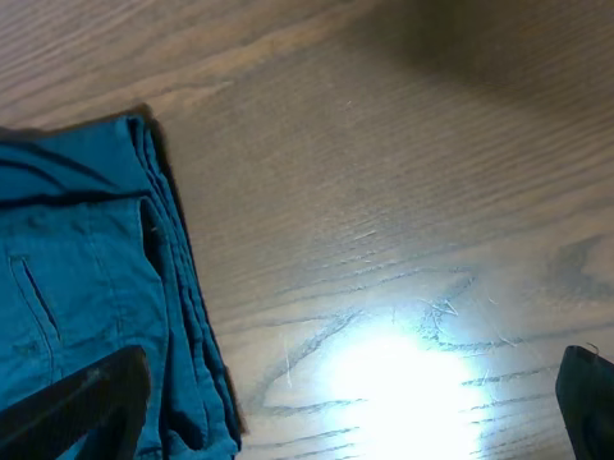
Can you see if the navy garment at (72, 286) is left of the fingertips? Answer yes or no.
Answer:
yes
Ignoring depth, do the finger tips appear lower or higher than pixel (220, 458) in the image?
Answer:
higher
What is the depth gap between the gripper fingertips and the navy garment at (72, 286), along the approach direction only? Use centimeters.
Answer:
20.6 cm
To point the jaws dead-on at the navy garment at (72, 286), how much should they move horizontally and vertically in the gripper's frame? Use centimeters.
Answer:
left by 22.5 cm / down by 10.8 cm
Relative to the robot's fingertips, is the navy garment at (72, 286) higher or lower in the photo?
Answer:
higher
